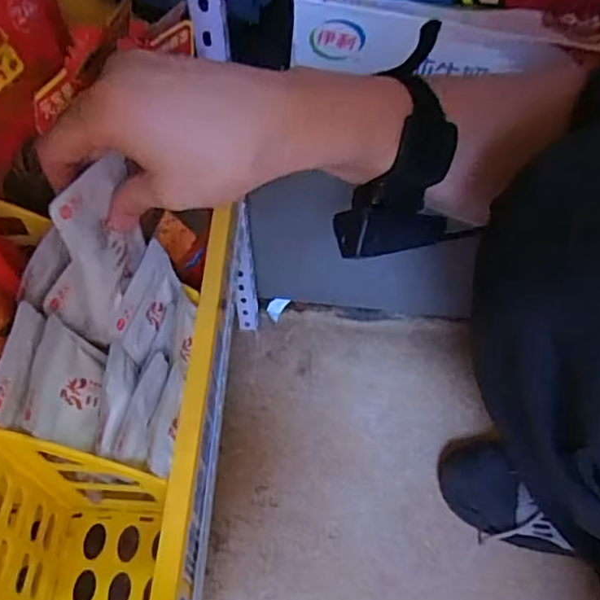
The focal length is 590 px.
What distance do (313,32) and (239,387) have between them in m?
0.391

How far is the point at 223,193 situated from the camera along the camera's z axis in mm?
330

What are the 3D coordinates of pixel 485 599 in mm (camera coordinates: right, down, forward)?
(189, 310, 574)

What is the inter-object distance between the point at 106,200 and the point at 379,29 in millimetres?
276

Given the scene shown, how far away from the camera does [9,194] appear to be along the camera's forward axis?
418mm

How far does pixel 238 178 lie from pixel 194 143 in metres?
0.029

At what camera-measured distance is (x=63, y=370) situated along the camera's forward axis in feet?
1.169

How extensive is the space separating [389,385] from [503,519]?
0.205 m

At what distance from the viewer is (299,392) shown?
72.0 cm

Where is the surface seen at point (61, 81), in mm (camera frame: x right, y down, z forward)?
(-147, -128, 377)

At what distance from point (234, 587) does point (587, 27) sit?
589mm

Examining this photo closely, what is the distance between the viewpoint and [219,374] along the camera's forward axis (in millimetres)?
472

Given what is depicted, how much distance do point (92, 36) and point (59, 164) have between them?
11.3 cm

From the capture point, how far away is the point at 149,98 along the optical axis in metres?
0.297

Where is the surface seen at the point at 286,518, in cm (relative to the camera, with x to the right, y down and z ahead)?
(-1.6, 24.4, 62.0)

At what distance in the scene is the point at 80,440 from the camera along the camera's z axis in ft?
1.148

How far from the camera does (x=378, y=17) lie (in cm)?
50.2

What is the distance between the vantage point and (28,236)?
1.379 feet
